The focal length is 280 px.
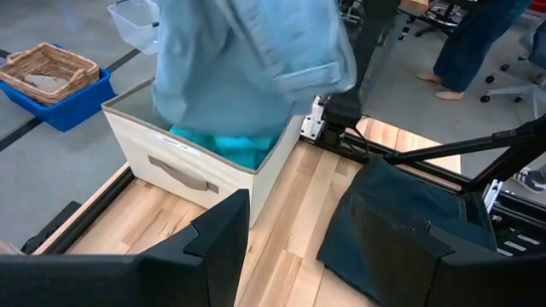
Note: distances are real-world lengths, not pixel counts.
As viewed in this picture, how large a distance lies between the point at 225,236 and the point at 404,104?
255.8 centimetres

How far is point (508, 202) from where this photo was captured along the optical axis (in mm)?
670

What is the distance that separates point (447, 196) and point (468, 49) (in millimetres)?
1969

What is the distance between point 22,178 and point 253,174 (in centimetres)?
175.2

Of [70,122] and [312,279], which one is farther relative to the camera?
[70,122]

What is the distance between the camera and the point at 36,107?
161.4 cm

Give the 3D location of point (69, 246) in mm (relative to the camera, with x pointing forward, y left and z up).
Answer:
(498, 375, -164)

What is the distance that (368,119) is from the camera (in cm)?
83.6

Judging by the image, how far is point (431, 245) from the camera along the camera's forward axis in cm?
6.3

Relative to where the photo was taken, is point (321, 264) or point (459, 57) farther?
point (459, 57)

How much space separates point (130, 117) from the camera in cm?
44.6

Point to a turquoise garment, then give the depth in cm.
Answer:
(239, 147), 47.4 cm

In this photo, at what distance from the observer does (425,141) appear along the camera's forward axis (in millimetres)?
808

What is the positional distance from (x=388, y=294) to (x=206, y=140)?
1.415 feet

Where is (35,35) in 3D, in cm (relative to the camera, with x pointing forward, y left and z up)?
(230.1, 201.8, 101.7)

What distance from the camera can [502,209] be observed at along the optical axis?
26.00 inches

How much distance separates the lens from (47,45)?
1.857 m

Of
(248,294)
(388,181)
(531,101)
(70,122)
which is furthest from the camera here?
(531,101)
